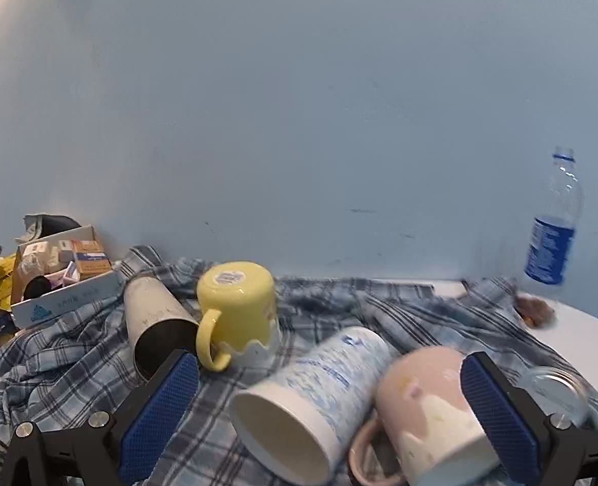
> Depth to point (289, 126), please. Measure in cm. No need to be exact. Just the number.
44
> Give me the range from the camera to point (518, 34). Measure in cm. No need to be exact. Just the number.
31
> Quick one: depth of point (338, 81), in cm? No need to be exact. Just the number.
41
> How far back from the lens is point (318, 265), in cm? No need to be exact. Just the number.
51
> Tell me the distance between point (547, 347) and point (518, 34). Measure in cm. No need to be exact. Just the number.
46
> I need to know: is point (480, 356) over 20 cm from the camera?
No
